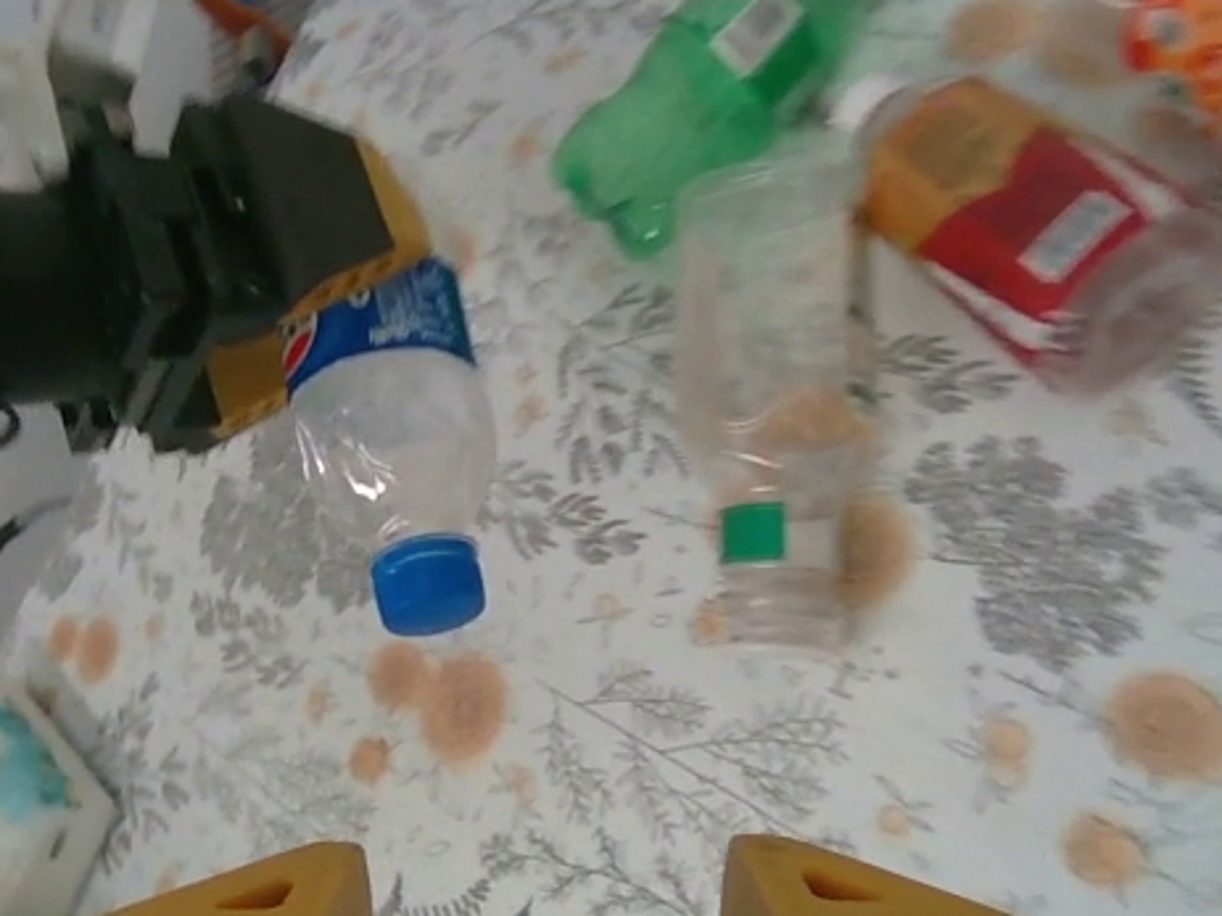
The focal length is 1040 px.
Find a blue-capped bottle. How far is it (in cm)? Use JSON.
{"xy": [384, 381], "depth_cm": 29.5}
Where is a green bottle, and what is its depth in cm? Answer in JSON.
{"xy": [735, 64], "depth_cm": 37.2}
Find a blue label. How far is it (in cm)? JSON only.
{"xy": [413, 310], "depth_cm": 30.5}
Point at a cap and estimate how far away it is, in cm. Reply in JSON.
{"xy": [428, 587], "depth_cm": 28.3}
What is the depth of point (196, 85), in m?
0.707
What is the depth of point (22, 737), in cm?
56.3
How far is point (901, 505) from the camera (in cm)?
34.7
